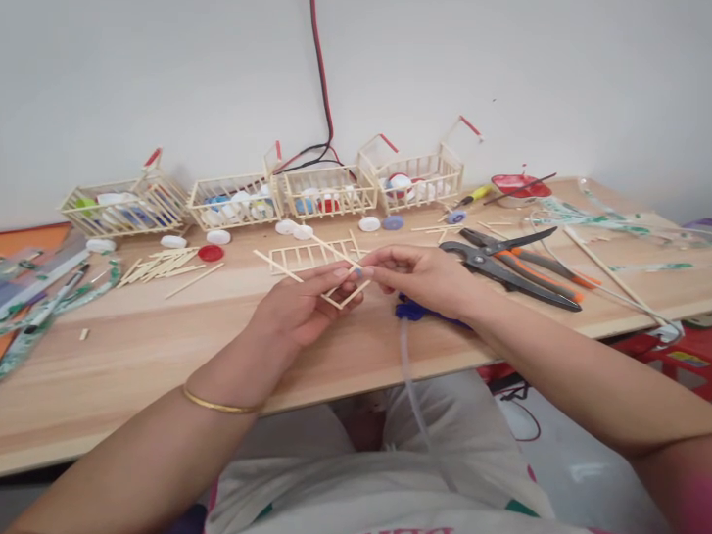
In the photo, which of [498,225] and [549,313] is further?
[498,225]

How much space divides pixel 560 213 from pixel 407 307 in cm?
39.3

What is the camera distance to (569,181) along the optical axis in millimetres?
604

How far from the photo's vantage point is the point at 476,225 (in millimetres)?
512

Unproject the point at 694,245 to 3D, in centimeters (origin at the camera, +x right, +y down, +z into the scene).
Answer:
(52.6, -4.5, 49.2)

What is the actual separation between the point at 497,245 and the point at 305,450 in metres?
0.464

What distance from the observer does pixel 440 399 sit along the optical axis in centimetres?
49.1

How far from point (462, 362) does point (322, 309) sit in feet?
0.540

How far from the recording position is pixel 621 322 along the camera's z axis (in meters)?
0.387

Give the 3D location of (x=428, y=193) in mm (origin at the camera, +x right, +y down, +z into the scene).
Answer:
(109, -148, 462)

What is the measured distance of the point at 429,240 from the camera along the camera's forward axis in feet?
1.575

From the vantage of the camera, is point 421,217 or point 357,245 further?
point 421,217

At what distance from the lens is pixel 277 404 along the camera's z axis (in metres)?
0.301

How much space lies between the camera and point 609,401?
25.5 cm

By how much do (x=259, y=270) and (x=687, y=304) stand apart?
56.1 cm

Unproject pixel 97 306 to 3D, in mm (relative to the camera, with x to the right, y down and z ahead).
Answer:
(-314, 62, 375)

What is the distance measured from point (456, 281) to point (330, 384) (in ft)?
0.598

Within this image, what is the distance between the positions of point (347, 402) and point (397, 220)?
824 millimetres

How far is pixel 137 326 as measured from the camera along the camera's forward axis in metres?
0.352

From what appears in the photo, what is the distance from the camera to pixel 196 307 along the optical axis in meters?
0.375
